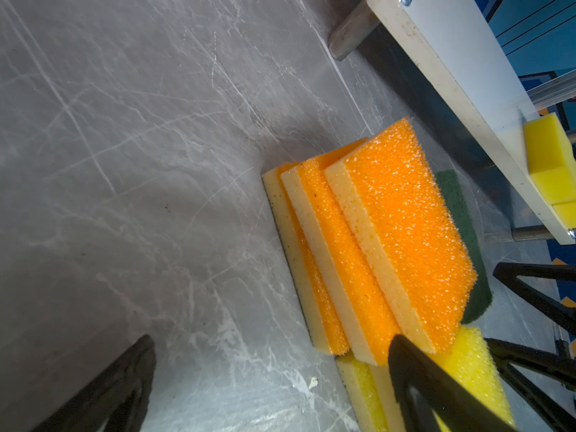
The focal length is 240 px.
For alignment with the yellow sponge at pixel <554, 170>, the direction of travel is right.
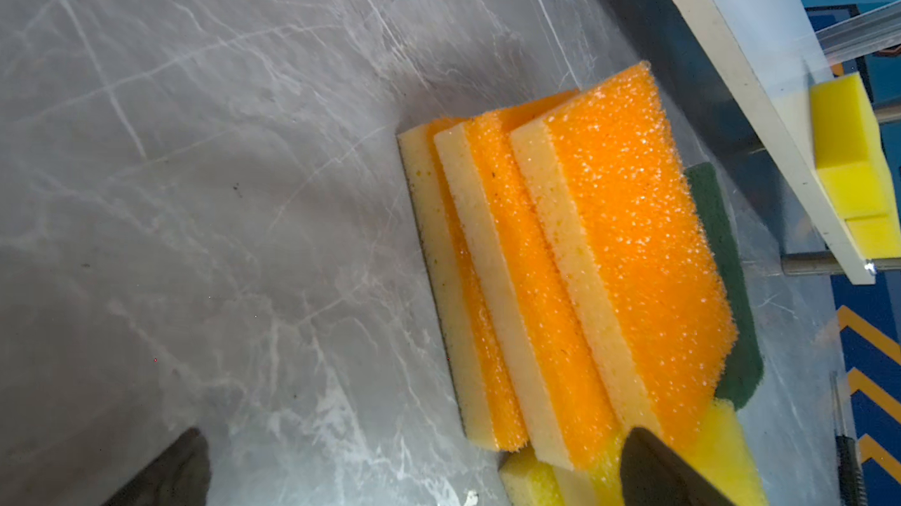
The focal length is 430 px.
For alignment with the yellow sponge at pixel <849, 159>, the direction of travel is right.
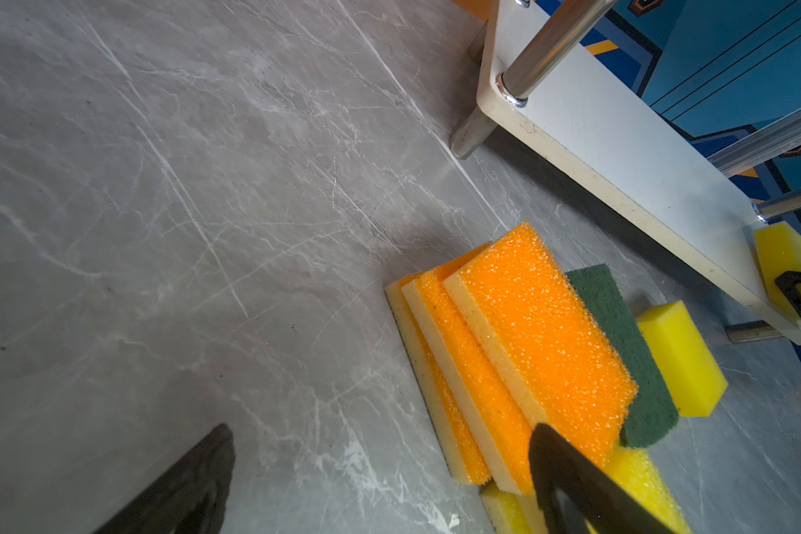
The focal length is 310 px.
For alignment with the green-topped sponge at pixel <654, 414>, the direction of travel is right.
